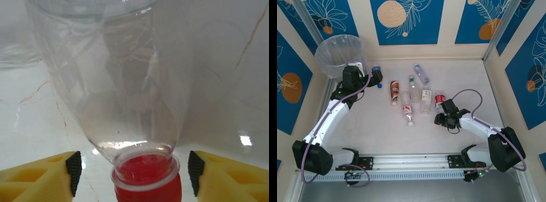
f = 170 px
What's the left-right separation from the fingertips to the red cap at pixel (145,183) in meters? right by 0.004
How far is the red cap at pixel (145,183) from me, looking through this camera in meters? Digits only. 0.071
